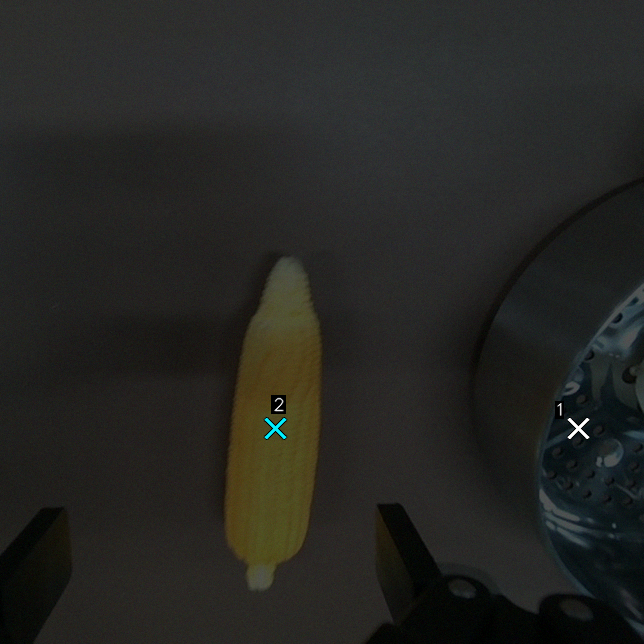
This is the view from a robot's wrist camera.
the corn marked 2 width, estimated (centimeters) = 4.8
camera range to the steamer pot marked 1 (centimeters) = 29.8
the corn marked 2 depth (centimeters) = 26.4
